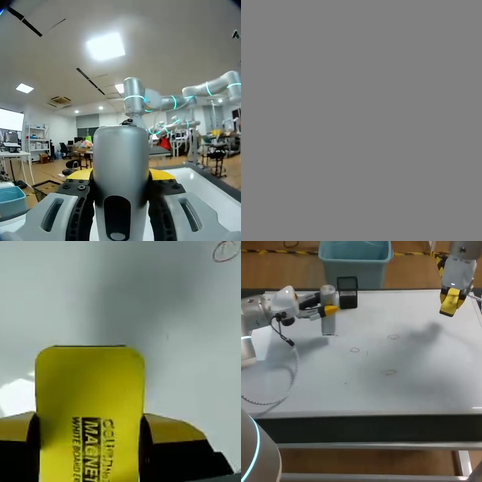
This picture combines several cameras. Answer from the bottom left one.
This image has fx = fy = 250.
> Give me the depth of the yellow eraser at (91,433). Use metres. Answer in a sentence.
The yellow eraser at (91,433) appears at a camera distance of 0.101 m.
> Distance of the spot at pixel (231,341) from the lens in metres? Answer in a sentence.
Measured from the camera, the spot at pixel (231,341) is 0.253 m away.
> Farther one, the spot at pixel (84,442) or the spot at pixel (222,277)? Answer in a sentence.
Of the spot at pixel (84,442) and the spot at pixel (222,277), the one farther from the camera is the spot at pixel (222,277).
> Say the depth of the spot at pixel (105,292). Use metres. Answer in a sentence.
The spot at pixel (105,292) is at a depth of 0.227 m.
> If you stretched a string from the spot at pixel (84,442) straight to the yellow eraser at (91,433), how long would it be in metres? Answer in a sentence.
Measured in 3D, the distance from the spot at pixel (84,442) to the yellow eraser at (91,433) is 0.005 m.
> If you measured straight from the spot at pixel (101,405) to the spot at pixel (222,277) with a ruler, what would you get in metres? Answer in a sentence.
The vector from the spot at pixel (101,405) to the spot at pixel (222,277) has a length of 0.206 m.
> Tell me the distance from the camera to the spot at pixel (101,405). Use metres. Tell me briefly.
The spot at pixel (101,405) sits 0.102 m from the camera.
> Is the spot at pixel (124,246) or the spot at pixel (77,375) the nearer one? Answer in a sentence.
In this photo, of the spot at pixel (124,246) and the spot at pixel (77,375), the one closer to the camera is the spot at pixel (77,375).
